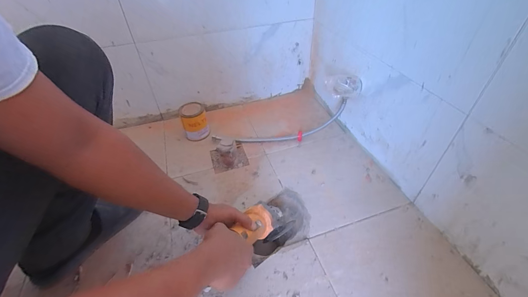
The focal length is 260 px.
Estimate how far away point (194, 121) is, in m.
0.80
